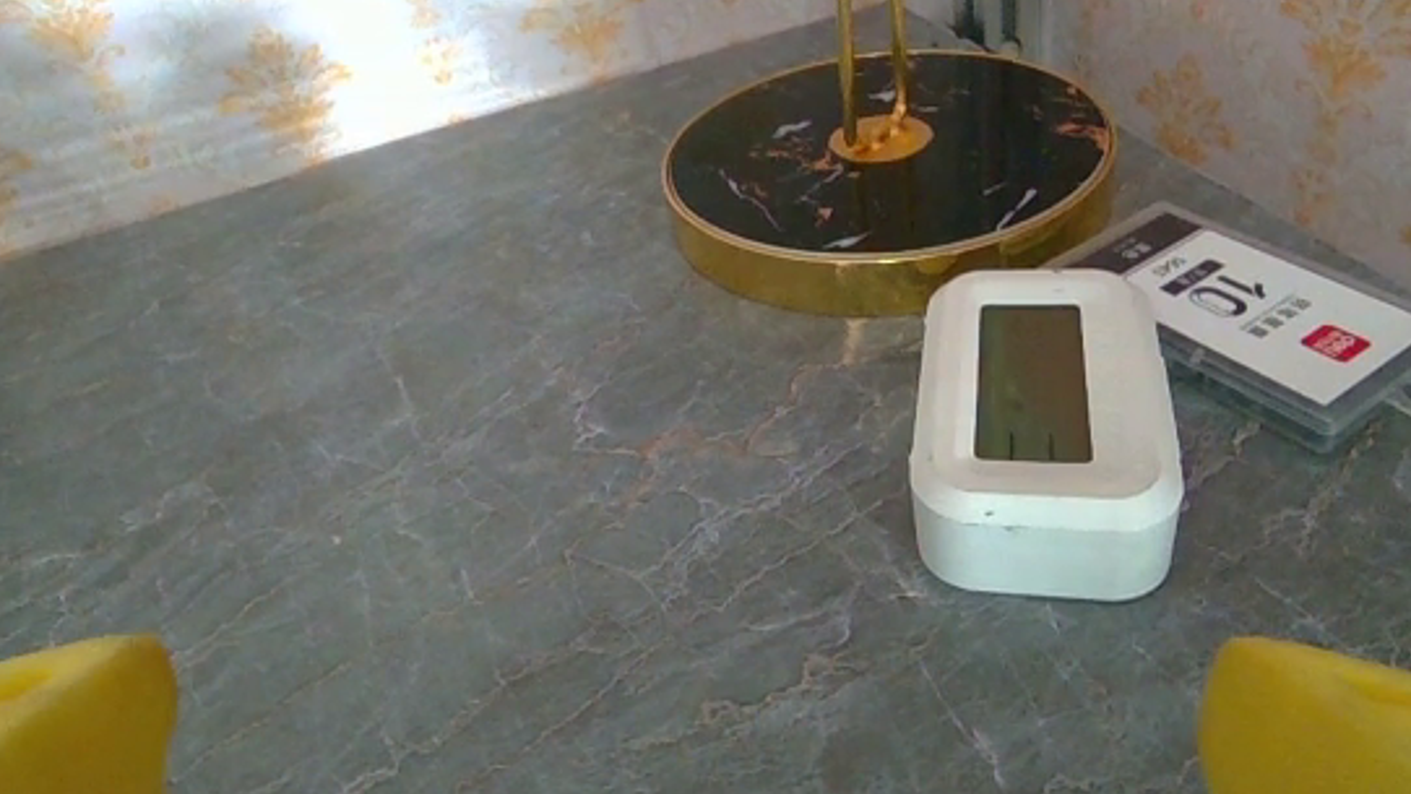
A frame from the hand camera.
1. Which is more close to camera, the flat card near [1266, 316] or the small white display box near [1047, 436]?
the small white display box
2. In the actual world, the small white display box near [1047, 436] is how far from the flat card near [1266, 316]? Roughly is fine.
84 mm
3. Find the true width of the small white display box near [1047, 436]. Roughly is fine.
55 mm
